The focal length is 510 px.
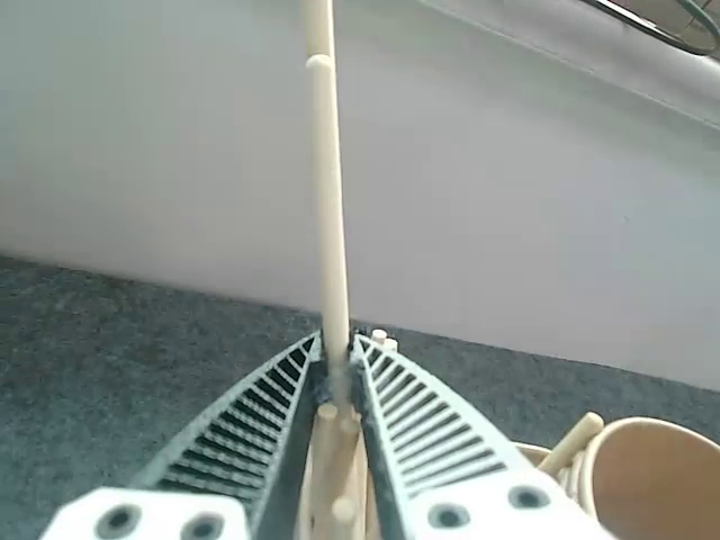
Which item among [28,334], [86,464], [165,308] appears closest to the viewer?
[86,464]

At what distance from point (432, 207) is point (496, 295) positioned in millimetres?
112

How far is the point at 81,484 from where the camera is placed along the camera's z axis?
0.25 m

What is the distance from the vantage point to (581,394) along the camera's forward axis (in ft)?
1.48

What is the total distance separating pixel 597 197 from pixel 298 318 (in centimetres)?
23.7

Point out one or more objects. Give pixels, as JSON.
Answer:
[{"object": "upright chopstick", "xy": [327, 169]}]

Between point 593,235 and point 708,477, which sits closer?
point 708,477

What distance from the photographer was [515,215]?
0.38 meters

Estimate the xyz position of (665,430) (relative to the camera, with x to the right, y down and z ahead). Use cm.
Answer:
(9.8, 5.1, 16.3)

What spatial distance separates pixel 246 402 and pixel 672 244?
1.346ft

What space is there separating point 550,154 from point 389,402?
0.29 metres

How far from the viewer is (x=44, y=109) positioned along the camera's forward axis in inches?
11.65

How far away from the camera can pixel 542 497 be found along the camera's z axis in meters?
0.07

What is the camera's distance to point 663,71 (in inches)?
11.23

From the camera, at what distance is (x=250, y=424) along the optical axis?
96mm

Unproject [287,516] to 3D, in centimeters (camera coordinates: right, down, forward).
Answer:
(-1.2, 4.1, 8.4)

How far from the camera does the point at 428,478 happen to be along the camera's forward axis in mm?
81

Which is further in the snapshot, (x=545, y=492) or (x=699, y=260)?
(x=699, y=260)
